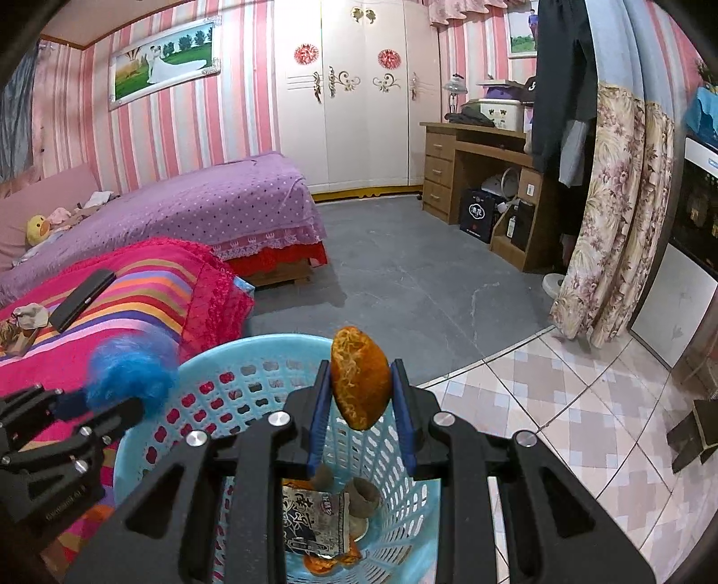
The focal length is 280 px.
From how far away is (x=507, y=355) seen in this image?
85.7 cm

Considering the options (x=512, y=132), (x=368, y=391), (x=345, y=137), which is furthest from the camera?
(x=345, y=137)

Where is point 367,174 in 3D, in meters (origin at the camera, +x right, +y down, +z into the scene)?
(0.067, -1.118, 2.395)

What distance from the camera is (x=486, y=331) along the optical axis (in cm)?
96.4

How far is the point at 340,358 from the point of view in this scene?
0.353 feet

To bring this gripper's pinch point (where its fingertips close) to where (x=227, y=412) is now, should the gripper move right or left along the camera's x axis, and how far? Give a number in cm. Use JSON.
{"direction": "left", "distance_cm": 13.7}

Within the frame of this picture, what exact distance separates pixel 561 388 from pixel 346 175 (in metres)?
2.29

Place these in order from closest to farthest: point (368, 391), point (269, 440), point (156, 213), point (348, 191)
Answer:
point (269, 440), point (368, 391), point (156, 213), point (348, 191)

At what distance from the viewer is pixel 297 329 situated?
3.303 ft

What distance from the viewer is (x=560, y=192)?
106.2 centimetres

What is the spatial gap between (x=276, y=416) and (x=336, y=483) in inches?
12.15

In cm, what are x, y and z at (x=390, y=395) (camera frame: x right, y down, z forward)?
(1.2, 4.1, 10.7)

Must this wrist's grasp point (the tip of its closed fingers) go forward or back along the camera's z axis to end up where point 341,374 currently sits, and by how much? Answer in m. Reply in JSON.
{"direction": "back", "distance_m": 0.025}

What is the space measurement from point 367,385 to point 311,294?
1.11 m

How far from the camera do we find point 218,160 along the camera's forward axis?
2.36m

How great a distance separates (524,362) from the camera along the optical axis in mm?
817

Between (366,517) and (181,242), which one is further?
(181,242)

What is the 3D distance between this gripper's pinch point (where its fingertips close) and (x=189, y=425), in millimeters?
202

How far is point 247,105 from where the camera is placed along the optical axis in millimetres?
2154

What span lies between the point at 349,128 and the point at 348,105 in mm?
215

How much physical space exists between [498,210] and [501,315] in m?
0.81

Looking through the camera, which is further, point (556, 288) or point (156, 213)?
point (556, 288)

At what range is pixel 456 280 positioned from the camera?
1.26m

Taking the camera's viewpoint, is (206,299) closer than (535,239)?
Yes

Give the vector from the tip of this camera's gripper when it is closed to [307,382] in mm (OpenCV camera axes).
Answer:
(-52, 49, 128)

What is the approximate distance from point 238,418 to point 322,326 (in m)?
0.77

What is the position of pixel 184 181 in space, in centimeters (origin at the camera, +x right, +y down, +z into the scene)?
(-113.4, -73.1, 141.7)
